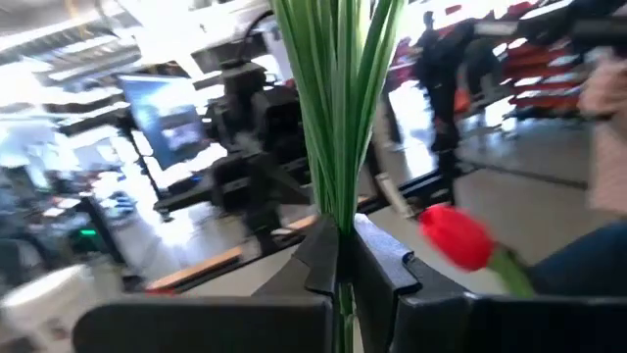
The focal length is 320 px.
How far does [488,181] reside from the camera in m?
2.825

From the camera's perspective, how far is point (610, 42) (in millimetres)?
526

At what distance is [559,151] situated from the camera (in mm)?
2909

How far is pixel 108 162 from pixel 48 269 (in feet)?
4.749

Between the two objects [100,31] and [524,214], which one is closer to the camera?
[524,214]

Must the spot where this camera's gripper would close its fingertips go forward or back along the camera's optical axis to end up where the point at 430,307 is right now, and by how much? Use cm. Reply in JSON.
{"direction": "back", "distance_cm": 6.1}

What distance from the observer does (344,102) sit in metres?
0.093

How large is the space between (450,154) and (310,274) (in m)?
1.014

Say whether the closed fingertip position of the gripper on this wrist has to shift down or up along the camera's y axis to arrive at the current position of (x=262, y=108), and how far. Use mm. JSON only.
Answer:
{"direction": "up", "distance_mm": 101}

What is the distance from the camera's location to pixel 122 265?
10.382 feet

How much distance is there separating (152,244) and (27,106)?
7.549 feet

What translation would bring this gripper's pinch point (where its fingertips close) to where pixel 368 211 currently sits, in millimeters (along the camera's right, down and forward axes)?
(145, 74, 826)

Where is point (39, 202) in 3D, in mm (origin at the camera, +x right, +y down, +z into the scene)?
(-3308, 272, 3758)

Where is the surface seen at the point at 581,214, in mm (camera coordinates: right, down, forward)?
(1693, 220, 2003)

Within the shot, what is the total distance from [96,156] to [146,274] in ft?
6.519

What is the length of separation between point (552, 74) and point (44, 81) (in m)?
5.893

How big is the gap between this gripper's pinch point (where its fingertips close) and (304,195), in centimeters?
20.9

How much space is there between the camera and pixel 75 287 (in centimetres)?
212.3

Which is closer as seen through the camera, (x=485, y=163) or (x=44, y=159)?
(x=485, y=163)

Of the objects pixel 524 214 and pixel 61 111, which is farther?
pixel 61 111

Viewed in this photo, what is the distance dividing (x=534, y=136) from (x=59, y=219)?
556.4 cm

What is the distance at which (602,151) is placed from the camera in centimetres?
187.3

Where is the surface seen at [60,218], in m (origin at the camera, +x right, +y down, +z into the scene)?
(-3.096, 0.465, 3.801)

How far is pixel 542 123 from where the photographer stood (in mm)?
3578

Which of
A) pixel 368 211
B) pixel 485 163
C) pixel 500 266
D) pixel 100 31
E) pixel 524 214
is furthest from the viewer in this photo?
pixel 100 31

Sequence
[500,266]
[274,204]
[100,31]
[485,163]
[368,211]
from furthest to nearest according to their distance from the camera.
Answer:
1. [100,31]
2. [485,163]
3. [368,211]
4. [274,204]
5. [500,266]

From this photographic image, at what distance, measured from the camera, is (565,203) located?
215.2 cm
